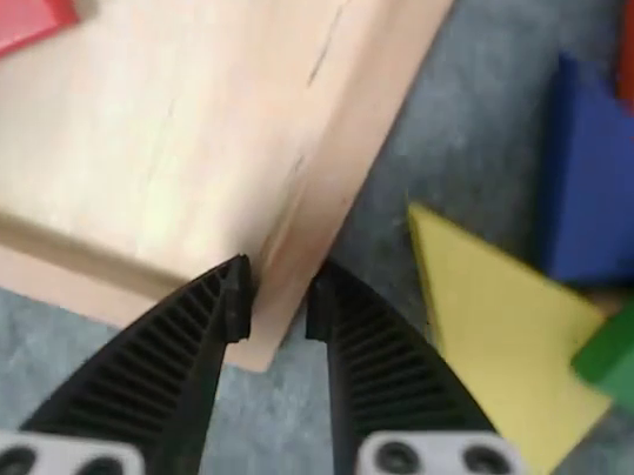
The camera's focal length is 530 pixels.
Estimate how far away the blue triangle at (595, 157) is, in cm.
11.2
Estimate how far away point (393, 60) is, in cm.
10.5
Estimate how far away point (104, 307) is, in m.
0.12
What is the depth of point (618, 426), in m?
0.14
